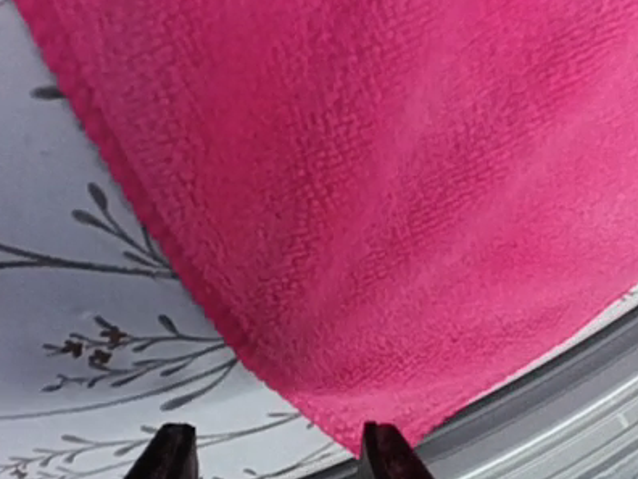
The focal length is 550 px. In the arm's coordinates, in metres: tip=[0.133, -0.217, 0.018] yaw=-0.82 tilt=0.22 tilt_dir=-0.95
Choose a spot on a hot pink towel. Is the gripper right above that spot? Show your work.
Hot pink towel: pixel (419, 62)
Where the gripper would land: (260, 381)
Offset right in the image ≈ 0.027 m
Offset up in the image ≈ 0.065 m
Image right, in the arm's axes = (cos(yaw), sin(yaw)) = (cos(-0.82), sin(-0.82)) = (0.682, -0.731)
Image up, in the arm's axes = (-sin(yaw), cos(yaw)) = (0.731, 0.682)
Move = offset right × image right + offset up × image up = 0.027 × (0.682, -0.731) + 0.065 × (0.731, 0.682) = (0.066, 0.025) m
Goal = tip + move = (0.133, -0.217) + (0.066, 0.025) = (0.199, -0.192) m
Distance to move = √(0.066² + 0.025²) = 0.071 m
Lined up (within 0.02 m)? 0.071 ≥ 0.02, so no
